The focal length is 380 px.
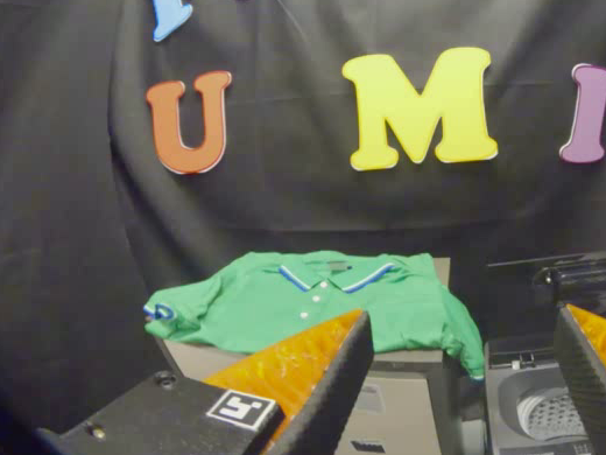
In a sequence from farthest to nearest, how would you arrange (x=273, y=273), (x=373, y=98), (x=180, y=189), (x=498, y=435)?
(x=180, y=189) → (x=373, y=98) → (x=273, y=273) → (x=498, y=435)

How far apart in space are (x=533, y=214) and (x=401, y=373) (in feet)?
2.26

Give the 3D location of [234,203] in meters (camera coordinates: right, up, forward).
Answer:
(-0.196, 0.068, 1.051)

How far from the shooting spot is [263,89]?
921mm

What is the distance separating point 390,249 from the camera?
94.6 centimetres

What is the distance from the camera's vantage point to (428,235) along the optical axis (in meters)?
0.90

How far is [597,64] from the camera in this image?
60.6cm

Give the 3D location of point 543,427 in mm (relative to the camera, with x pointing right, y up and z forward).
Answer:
(325, -404, 443)

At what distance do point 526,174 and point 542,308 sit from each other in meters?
0.43

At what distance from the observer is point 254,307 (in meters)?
0.48

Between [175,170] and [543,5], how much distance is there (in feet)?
3.73

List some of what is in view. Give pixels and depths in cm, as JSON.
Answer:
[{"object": "box", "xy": [396, 443], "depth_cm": 37.9}, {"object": "washing machine", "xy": [536, 443], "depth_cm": 36.2}, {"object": "green shirt", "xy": [309, 305], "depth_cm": 47.1}]

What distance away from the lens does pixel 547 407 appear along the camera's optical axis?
476mm

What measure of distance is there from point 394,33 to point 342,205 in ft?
1.65

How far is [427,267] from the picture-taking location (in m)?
0.54

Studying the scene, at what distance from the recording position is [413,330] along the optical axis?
0.37 m

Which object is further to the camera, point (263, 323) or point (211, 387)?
point (263, 323)

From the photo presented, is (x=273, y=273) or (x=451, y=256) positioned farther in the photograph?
(x=451, y=256)
